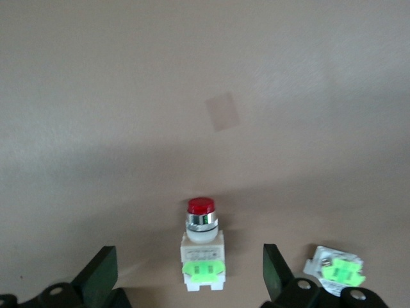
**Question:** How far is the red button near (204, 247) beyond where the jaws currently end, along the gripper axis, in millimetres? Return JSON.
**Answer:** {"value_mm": 42}

